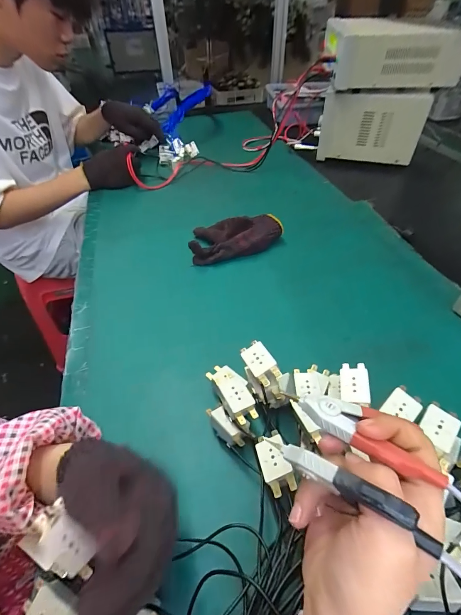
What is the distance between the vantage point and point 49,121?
2.612 ft

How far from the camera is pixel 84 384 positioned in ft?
1.285

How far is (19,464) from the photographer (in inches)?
9.55

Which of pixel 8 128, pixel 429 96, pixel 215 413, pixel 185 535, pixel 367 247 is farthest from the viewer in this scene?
pixel 429 96

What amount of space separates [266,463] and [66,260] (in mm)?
828

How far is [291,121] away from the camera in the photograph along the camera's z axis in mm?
1013

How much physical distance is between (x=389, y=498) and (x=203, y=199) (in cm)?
70.6

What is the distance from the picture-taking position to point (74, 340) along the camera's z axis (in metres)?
0.433

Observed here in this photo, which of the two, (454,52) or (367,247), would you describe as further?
(454,52)

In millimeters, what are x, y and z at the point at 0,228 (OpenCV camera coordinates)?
(-584, -200, 765)

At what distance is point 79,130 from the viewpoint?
3.010 ft

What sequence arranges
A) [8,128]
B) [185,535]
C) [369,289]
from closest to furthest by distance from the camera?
[185,535] < [369,289] < [8,128]

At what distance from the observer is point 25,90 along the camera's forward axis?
710mm

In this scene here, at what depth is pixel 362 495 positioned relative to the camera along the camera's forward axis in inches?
6.03

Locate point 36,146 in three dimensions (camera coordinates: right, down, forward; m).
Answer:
(-0.493, -0.408, 0.765)

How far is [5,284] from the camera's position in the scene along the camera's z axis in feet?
5.299

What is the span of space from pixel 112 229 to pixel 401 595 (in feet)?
2.177

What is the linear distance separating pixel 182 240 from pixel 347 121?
0.611 m

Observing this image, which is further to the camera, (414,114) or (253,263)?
(414,114)

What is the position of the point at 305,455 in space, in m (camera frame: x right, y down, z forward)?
(0.046, 0.089, 0.182)

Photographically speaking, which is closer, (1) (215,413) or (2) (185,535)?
(2) (185,535)

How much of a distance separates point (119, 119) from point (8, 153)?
29.1cm

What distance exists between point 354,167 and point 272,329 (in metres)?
0.647
